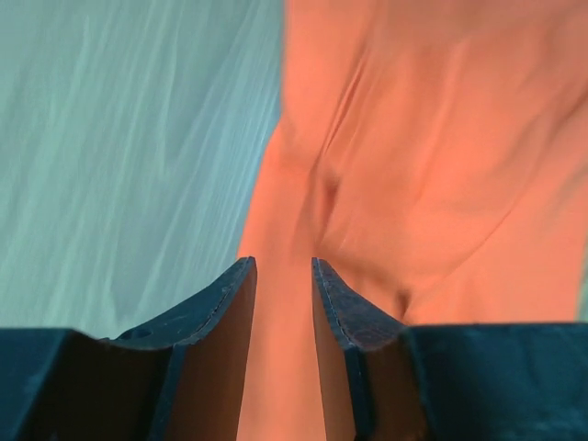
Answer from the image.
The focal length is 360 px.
If I wanted my jaws lined up with the orange cloth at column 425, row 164, how far would I slide sideways (centimetres)? Round it. Format: JSON Count right as positive.
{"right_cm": 9}
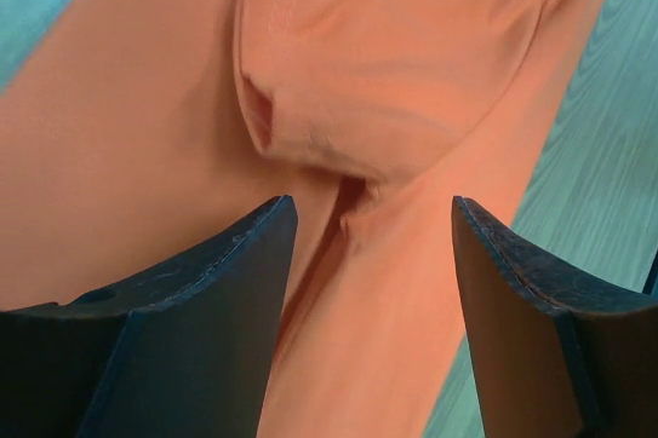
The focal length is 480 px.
If I wanted my jaws lined up with the orange cloth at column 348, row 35, how far would I slide sideways (centimetres)? Round it. Format: JSON Count right as positive.
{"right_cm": -1}
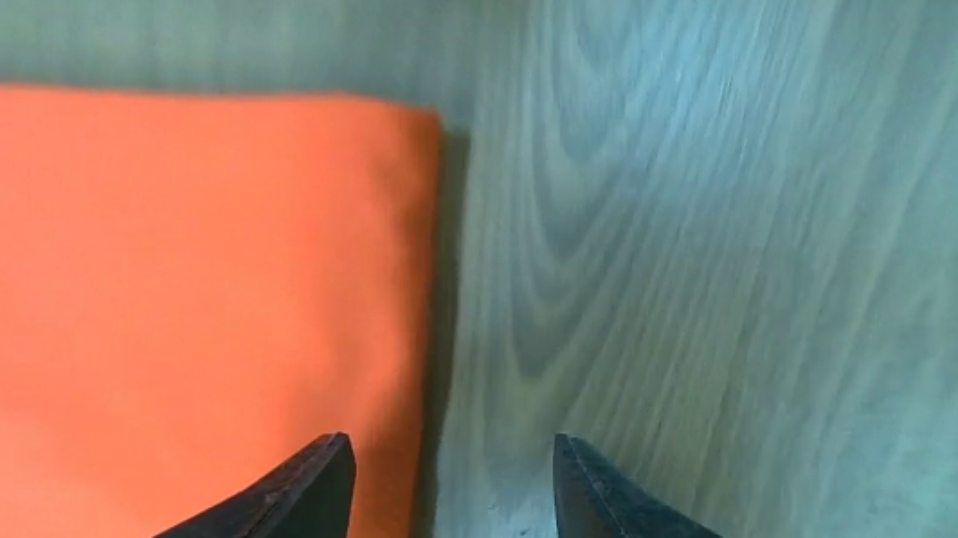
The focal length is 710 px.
If I wanted my jaws lined up with the orange cloth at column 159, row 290, how far would I slide sideways (centimetres)? Round it. Format: JSON Use signs: + is right.
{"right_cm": -8}
